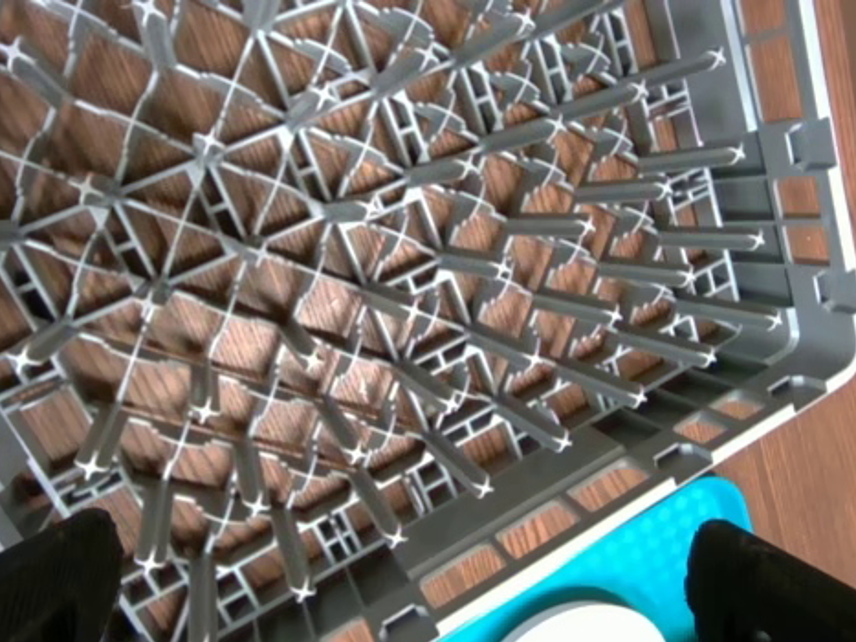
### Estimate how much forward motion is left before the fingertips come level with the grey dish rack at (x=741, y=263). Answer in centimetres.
33.6 cm.

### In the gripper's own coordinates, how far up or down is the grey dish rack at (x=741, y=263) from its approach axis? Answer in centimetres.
Down: 7.2 cm.

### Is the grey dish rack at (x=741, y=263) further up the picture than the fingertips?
Yes.

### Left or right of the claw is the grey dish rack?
Right.

